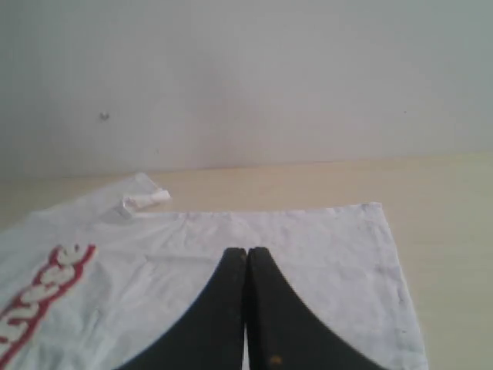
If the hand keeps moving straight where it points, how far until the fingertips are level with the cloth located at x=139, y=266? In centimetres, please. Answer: Around 32 centimetres to go.
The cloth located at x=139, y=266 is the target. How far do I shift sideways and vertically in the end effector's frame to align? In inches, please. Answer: It's 5 inches left and 9 inches down.
